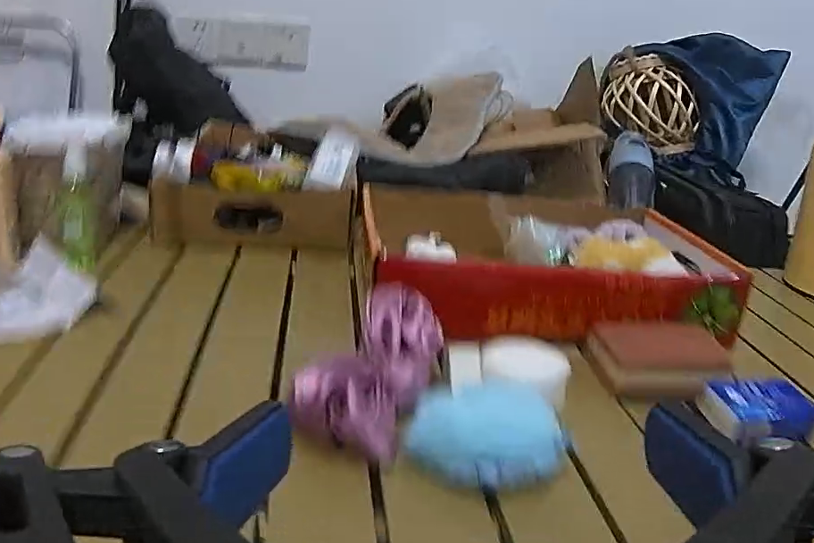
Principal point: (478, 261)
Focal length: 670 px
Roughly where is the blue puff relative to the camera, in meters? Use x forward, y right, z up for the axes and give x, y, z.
(0.344, 0.014, -0.100)

